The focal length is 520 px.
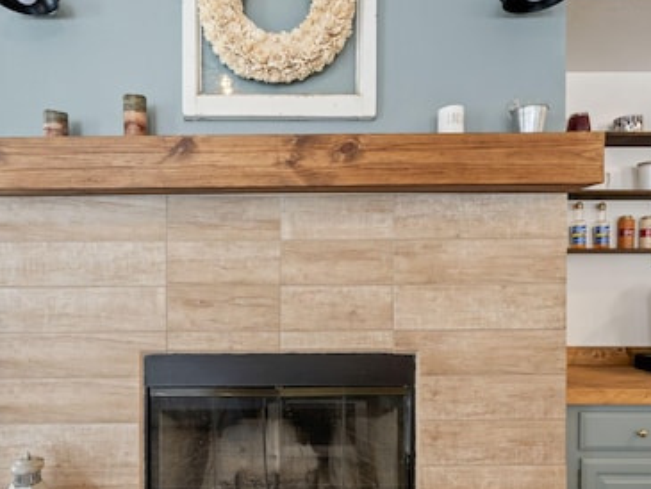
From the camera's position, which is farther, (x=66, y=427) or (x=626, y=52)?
(x=626, y=52)

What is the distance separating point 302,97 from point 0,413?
1477mm

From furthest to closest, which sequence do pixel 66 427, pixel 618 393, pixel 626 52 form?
1. pixel 626 52
2. pixel 618 393
3. pixel 66 427

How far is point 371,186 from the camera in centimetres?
167

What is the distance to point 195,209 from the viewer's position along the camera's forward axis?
1726 mm

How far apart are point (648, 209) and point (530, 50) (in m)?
1.27

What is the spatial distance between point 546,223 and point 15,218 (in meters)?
1.81

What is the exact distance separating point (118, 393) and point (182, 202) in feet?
2.25

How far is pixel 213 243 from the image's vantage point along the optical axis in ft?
5.68

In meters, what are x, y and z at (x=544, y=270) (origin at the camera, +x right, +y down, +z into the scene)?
(0.73, 0.10, 1.89)

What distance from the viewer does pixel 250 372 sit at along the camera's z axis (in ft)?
5.66

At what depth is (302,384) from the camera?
68.9 inches

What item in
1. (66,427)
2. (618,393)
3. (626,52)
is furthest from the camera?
(626,52)

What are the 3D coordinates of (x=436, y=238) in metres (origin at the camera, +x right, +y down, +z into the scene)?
(0.36, -0.01, 1.85)

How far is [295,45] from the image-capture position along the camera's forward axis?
175cm

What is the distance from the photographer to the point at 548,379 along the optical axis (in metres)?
1.87

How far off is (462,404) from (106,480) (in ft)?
4.09

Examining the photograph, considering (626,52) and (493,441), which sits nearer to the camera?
(493,441)

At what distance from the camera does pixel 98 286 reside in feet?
5.45

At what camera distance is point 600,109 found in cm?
275

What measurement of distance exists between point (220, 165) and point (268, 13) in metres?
0.59

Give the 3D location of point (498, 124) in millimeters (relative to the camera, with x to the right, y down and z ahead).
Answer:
(572, -402, 1892)

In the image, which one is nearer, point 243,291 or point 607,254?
point 243,291
